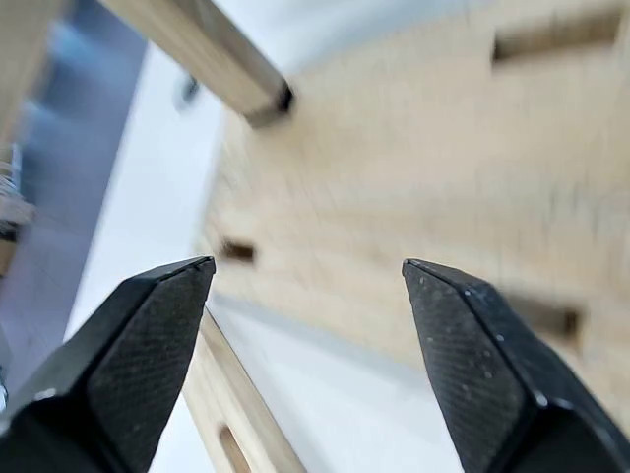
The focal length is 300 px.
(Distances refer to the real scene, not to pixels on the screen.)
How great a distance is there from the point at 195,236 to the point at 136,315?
0.198 metres

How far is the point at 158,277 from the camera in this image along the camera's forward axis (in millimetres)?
72

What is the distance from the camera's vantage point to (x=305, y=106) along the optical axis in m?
0.188

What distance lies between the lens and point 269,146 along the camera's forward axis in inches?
7.98

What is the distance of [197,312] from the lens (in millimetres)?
88

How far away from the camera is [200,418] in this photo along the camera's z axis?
20.1 centimetres

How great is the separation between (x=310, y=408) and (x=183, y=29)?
0.670 feet

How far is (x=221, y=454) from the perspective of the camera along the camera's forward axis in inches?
7.26

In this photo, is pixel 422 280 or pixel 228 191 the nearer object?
pixel 422 280

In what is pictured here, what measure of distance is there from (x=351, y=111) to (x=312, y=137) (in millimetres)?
28

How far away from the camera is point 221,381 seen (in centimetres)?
19.6

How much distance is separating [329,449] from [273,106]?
20.0cm

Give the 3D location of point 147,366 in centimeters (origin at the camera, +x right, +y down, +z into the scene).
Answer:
(-3.5, 2.4, 6.3)

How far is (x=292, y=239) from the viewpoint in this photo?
0.176 meters

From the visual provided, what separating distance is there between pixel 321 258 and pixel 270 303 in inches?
1.79

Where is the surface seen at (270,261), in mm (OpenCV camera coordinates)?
(-28, 6, 185)

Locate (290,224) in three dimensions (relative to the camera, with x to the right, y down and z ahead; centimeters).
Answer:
(-1.5, -1.7, 17.9)

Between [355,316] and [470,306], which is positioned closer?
[470,306]

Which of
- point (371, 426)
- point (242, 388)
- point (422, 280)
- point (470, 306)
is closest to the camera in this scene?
point (470, 306)

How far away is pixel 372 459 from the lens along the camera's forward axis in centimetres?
13.6

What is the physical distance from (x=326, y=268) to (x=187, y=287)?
8.6 cm

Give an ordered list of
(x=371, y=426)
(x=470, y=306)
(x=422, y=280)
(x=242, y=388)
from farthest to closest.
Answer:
(x=242, y=388) → (x=371, y=426) → (x=422, y=280) → (x=470, y=306)

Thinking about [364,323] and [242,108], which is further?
[242,108]
